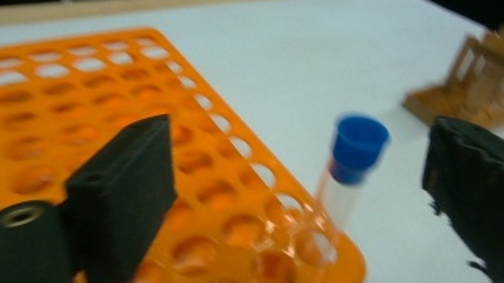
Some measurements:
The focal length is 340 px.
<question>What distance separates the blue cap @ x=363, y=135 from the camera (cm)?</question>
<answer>Looks like 10.5 cm.</answer>
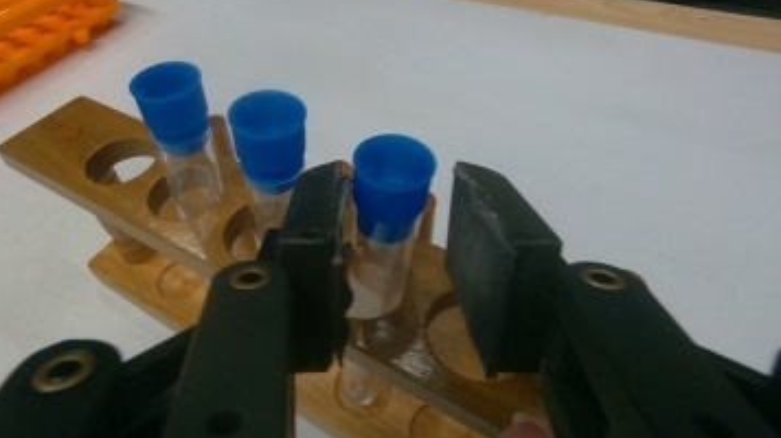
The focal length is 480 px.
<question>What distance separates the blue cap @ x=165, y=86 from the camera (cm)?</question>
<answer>Looks like 11.5 cm.</answer>
